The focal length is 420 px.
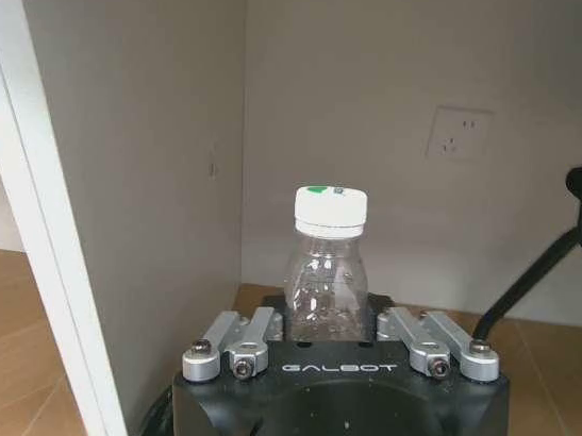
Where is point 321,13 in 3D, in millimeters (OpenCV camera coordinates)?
(42, -282, 562)

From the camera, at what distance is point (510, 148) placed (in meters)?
0.627

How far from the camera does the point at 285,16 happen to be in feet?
1.866

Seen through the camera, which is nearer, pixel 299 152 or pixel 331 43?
pixel 331 43

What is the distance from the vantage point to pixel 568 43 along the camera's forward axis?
55.8cm

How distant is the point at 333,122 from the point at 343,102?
0.110 feet

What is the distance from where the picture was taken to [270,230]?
29.14 inches

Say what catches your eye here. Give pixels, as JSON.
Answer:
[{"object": "desk side panel", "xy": [33, 196]}, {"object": "clear plastic bottle", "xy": [330, 260]}]

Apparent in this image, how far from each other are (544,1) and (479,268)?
0.432 m

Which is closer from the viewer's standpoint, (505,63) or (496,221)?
(505,63)

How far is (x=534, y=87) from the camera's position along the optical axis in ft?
1.914

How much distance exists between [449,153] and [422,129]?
0.196ft

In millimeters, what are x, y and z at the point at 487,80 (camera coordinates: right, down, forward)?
(284, -199, 584)

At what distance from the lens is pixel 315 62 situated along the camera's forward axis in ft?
1.944

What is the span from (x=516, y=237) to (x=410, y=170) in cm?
23.1

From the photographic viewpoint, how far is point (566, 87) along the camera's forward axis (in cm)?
58.0

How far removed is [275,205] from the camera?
2.336 ft

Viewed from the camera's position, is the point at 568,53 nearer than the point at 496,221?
Yes
